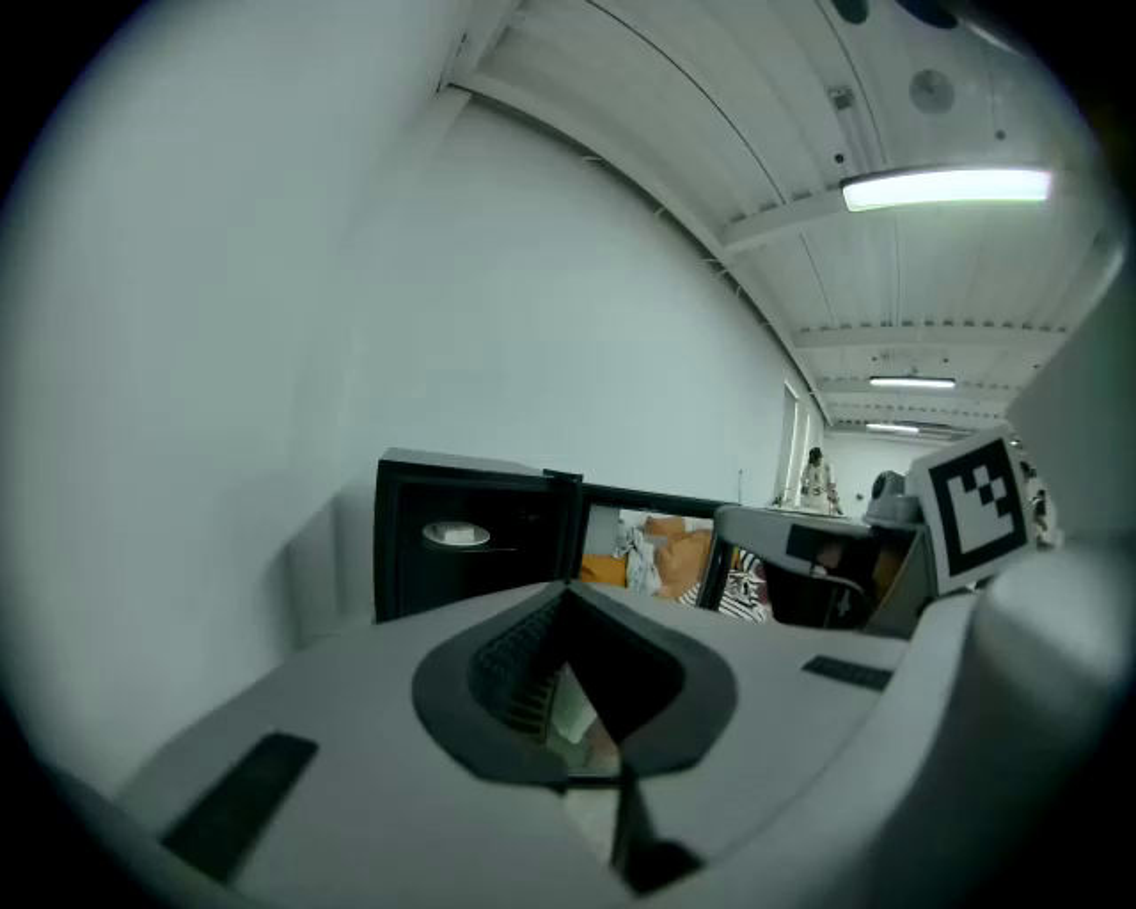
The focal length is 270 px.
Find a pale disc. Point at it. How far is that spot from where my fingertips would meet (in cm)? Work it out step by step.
Where the fingertips would meet: at (586, 576), depth ≈ 11.0 cm
Pale disc: at (457, 533), depth ≈ 52.6 cm
Ahead = object depth − fingertip depth = 52.6 − 11.0 = 41.6 cm
Right of the fingertips ≈ -24.1 cm
Down from the fingertips ≈ 11.5 cm
Total distance = √(ahead² + right² + down²) = √(41.6² + (-24.1)² + 11.5²) = 49.4 cm
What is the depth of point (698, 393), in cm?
156.6
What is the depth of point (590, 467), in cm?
116.2
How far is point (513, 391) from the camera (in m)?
0.938
